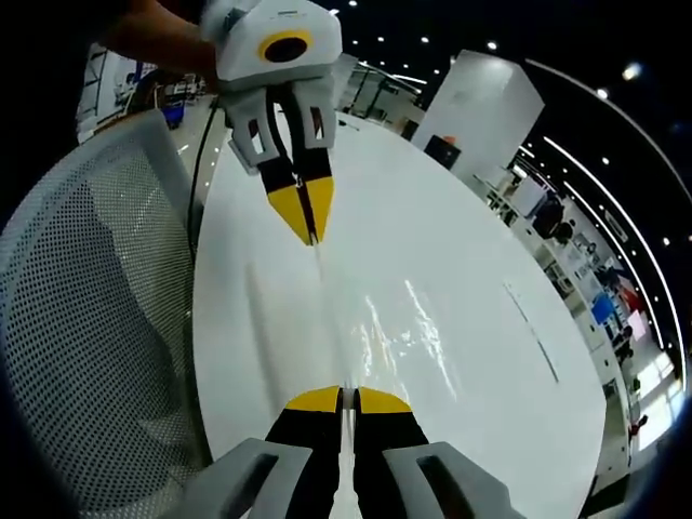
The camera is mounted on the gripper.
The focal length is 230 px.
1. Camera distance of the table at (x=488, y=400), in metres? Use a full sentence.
Looking through the camera, the table at (x=488, y=400) is about 0.22 metres away.
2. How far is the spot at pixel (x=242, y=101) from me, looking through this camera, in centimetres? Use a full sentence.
In camera coordinates, the spot at pixel (x=242, y=101) has a depth of 11 centimetres.
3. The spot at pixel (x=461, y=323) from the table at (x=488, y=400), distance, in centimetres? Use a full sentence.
From the spot at pixel (x=461, y=323) to the table at (x=488, y=400) it is 12 centimetres.
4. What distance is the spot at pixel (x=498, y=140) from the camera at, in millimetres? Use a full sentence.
The distance between the lens and the spot at pixel (x=498, y=140) is 1909 millimetres.
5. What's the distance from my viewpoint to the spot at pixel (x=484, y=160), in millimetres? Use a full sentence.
The distance from the camera to the spot at pixel (x=484, y=160) is 2063 millimetres.
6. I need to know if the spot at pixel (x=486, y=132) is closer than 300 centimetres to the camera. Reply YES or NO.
YES
